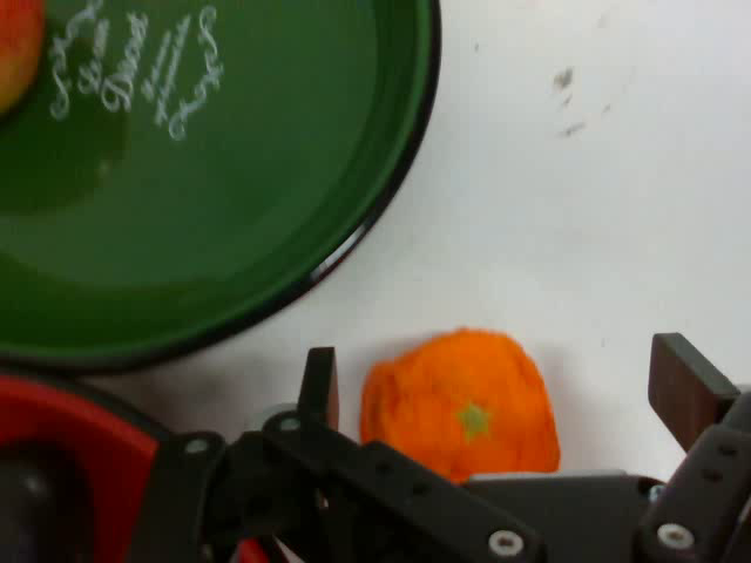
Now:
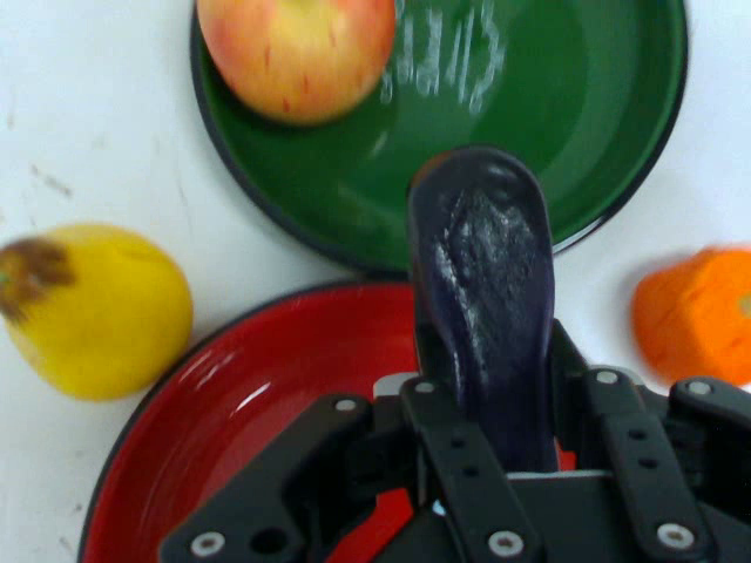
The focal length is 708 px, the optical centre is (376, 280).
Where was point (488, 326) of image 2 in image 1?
out of view
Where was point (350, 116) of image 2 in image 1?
[5, 129]
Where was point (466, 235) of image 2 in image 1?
out of view
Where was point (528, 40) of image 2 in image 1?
[257, 51]
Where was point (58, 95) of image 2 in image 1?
out of view
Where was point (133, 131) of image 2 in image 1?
out of view
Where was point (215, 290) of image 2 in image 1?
out of view
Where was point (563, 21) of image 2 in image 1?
[303, 31]
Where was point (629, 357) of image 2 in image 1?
hidden
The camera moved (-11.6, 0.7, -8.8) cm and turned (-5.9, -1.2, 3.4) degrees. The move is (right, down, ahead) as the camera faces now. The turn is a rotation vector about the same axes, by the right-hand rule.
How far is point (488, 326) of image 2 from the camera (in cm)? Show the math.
In image 1: out of view, so can't triangulate
Depth by eye: about 17.1 cm
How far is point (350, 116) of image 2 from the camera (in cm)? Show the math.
In image 1: (5, 129)
Lens distortion: small
Without the rotation = (5, 129) rotated by (5.9, 1.2, -3.4) degrees = (4, 75)
Parallax in x = 4 - 350 = -346 px
Pixels from centre = 4 - 376 = -372 px
Depth = (focal length * move right - pixels from centre * move ahead) / parallax = (708 * (-11.6) - (-372) * (-8.8)) / (-346) = (-8212.8 - 3273.6) / (-346) = -11486.4 / (-346) = 33.2 cm
